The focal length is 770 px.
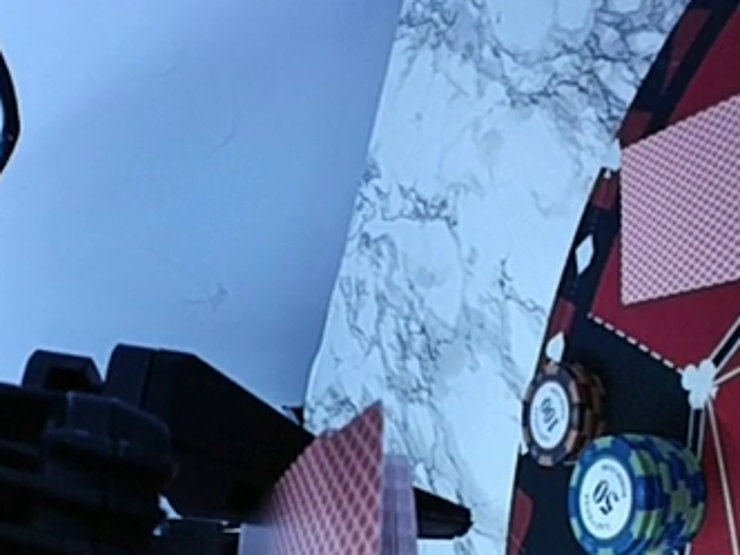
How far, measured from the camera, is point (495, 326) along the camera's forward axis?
0.38 meters

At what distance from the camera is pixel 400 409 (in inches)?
18.35

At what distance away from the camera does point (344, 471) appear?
0.12 meters

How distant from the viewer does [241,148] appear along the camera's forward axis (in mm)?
623

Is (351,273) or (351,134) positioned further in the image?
(351,134)

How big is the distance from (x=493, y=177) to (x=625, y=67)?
11.3 centimetres

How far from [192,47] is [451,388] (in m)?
0.35

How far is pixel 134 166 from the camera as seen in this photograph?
60.6cm

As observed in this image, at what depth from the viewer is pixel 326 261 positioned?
2.241 ft

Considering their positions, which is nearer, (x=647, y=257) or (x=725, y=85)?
(x=725, y=85)

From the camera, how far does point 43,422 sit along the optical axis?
0.08m

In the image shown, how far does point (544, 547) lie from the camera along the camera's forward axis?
11.83 inches

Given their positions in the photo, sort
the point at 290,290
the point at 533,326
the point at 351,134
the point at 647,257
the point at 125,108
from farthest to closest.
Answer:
the point at 290,290 > the point at 351,134 > the point at 125,108 > the point at 533,326 > the point at 647,257

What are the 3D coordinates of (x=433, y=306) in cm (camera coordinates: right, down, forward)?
(3.7, 1.7, 44.7)

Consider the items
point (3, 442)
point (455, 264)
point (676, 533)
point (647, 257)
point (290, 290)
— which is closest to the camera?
point (3, 442)

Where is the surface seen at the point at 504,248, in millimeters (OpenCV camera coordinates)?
(67, -15, 379)

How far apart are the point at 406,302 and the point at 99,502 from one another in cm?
41.9

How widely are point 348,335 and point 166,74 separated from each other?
25.2cm

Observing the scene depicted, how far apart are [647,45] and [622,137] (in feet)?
0.13

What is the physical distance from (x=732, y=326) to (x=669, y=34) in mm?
120

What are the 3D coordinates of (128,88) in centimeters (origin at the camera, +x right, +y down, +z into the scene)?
(-19.0, -15.3, 58.0)

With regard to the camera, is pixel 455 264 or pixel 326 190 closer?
pixel 455 264

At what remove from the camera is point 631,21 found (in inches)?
11.99
